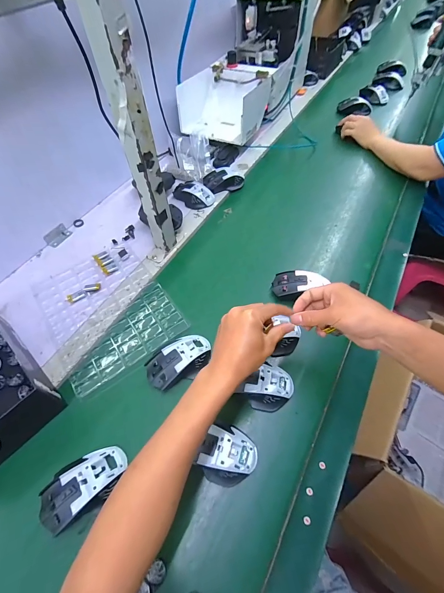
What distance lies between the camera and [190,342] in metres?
0.486

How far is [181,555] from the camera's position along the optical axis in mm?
346

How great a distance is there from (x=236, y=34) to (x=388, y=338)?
113.1 centimetres

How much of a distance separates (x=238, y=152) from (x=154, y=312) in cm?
60.9

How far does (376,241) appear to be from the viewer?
2.142ft

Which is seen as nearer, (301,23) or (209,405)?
(209,405)

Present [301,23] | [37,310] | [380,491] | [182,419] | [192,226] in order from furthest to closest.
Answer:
[301,23] → [192,226] → [37,310] → [380,491] → [182,419]

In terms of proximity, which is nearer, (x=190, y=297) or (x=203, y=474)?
(x=203, y=474)

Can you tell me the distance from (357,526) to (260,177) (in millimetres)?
832

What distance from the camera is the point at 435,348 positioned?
311 millimetres

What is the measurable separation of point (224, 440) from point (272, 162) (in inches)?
30.47

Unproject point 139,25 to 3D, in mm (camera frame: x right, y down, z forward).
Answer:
(-187, -608, 629)

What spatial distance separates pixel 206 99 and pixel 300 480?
1.070 metres

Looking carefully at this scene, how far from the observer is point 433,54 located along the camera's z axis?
842mm

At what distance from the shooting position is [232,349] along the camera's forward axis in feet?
1.086

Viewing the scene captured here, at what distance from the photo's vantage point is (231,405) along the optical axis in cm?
43.2

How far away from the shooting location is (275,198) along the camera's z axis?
77.1cm

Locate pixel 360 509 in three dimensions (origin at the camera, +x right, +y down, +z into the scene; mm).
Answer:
(248, 380, 502)

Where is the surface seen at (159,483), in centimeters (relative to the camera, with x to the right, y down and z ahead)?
(-6.0, 17.8, 26.5)

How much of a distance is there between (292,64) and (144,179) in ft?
2.472

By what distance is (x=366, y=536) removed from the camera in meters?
0.508

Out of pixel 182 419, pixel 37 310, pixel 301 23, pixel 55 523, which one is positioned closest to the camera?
pixel 182 419
